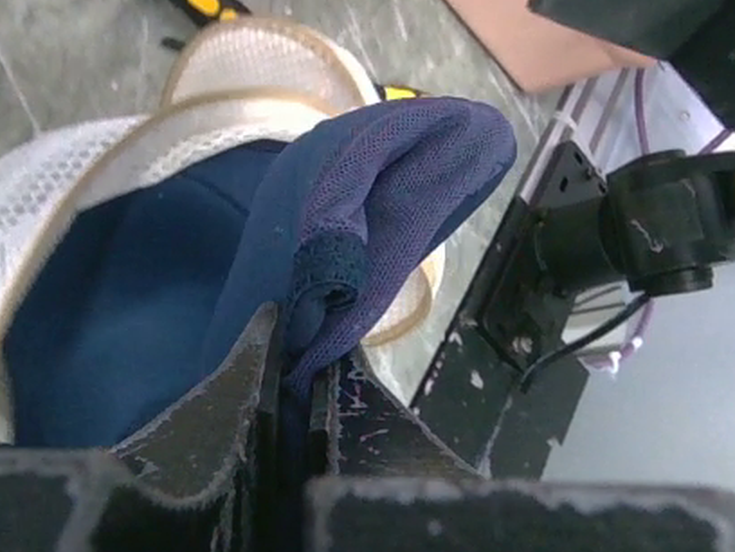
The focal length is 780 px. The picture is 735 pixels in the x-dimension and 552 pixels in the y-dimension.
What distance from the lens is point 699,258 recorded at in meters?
0.462

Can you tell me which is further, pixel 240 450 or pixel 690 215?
pixel 690 215

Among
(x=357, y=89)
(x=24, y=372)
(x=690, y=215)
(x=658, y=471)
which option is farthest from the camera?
(x=658, y=471)

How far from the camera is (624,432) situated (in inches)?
23.86

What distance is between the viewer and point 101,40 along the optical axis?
0.396 meters

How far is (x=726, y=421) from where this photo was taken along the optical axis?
0.708 metres

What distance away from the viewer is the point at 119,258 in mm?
264

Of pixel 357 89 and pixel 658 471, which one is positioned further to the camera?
pixel 658 471

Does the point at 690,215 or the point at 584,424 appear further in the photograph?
the point at 584,424

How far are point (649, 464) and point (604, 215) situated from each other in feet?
0.715

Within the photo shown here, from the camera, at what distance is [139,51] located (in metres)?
0.409

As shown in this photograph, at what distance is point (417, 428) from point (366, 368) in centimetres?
2.3

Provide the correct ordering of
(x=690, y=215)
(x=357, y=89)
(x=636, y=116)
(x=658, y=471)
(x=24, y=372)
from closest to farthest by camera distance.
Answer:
(x=24, y=372)
(x=357, y=89)
(x=690, y=215)
(x=658, y=471)
(x=636, y=116)

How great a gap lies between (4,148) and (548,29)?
0.369 m

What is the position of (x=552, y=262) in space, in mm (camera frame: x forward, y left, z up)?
(555, -130, 10)

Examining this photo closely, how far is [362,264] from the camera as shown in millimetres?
136

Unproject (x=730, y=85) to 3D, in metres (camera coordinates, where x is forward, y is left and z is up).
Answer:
(0.257, -0.120, 0.063)

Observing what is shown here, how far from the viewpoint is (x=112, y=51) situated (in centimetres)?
39.9

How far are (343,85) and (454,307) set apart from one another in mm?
253

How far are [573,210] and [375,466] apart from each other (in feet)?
1.632

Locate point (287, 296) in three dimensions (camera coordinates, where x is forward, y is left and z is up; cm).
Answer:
(13.2, 1.4, -0.3)

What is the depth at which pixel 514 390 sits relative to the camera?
1.755 feet

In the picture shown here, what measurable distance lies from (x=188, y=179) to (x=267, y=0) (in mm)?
254
